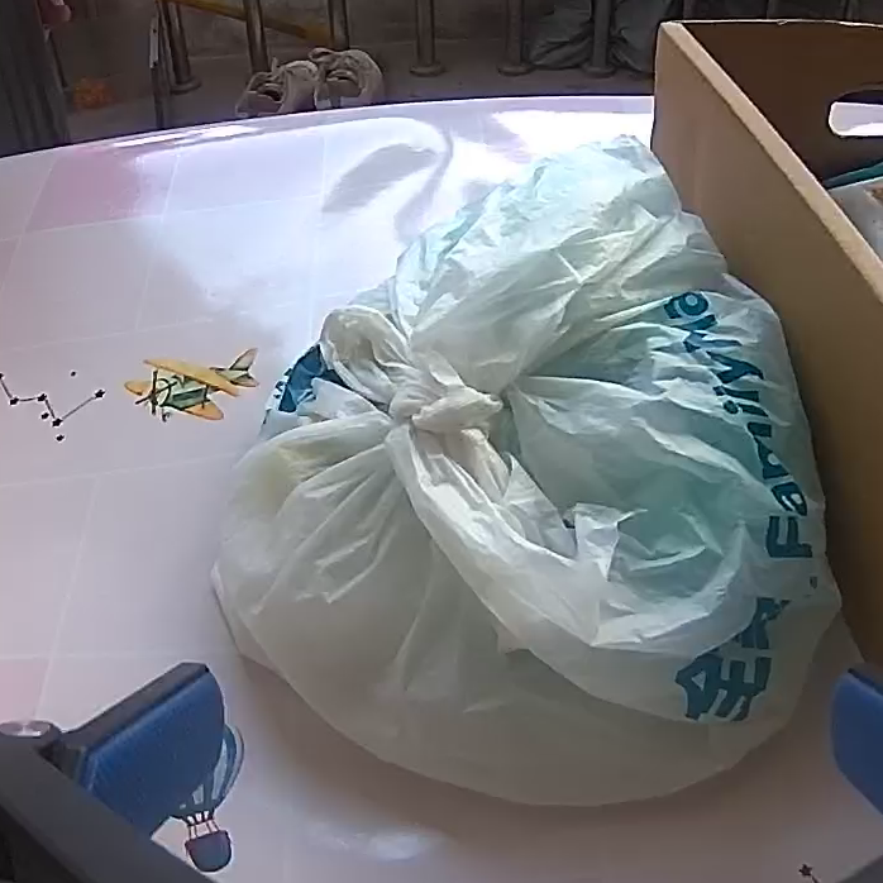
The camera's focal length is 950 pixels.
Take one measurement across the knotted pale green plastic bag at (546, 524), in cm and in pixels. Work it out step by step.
Physical span ≈ 20.8 cm
Edge pixels: (309, 706), (786, 340)
Apparent span = sqrt((786 - 309)^2 + (706 - 340)^2) = 601 px
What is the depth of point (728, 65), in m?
0.47
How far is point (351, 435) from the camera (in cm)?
31.2
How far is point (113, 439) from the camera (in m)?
0.42
